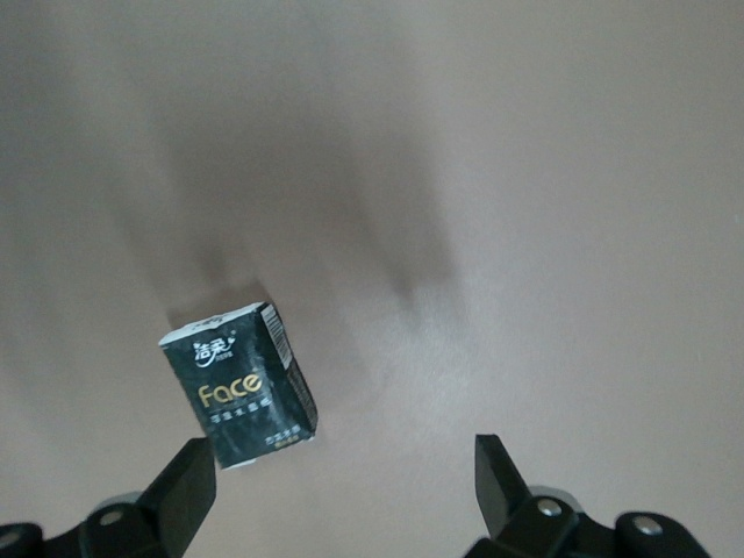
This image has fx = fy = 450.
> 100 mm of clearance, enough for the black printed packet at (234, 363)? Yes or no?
yes
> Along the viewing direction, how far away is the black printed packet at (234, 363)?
about 21.1 cm
